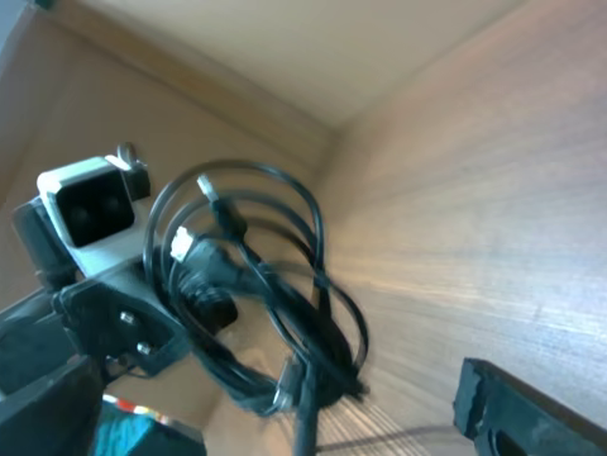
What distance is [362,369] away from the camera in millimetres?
471

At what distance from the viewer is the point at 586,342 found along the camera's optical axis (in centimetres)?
26.4

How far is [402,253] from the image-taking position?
1.637 feet

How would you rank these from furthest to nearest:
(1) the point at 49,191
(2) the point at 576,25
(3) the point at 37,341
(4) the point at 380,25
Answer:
(4) the point at 380,25 → (2) the point at 576,25 → (3) the point at 37,341 → (1) the point at 49,191

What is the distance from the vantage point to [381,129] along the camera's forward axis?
0.743m

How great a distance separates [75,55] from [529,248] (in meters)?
0.965

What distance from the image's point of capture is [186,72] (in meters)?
0.939

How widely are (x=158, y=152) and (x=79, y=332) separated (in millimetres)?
756

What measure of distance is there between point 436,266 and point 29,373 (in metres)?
0.373

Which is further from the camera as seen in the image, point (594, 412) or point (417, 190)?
point (417, 190)

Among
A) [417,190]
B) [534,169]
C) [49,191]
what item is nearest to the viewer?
[49,191]

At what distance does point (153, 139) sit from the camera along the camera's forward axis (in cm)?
92.0

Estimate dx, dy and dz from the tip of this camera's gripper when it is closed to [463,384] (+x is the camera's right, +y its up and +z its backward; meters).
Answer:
(0.042, -0.002, -0.004)

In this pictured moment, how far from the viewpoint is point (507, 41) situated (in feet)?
1.623

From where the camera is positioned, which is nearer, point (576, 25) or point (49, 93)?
point (576, 25)

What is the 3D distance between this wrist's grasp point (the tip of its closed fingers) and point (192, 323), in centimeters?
11.0

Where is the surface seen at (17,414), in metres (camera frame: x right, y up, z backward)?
(-0.046, -0.030, -0.063)

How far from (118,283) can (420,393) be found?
28.4 cm

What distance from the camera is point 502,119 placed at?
0.439m

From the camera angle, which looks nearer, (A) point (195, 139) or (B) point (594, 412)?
(B) point (594, 412)

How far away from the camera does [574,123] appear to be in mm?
350

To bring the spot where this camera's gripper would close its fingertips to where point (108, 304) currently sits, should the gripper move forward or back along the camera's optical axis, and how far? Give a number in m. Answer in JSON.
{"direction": "forward", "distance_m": 0.134}

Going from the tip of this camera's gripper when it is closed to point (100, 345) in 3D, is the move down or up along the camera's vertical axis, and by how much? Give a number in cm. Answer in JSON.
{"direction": "down", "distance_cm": 3.5}

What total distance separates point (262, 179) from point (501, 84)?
1.976 ft

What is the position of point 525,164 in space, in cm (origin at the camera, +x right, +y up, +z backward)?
(20.3, 5.8, -38.2)

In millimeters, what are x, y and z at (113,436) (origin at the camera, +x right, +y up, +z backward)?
(-670, -733, -1405)

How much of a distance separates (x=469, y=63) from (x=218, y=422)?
2.634ft
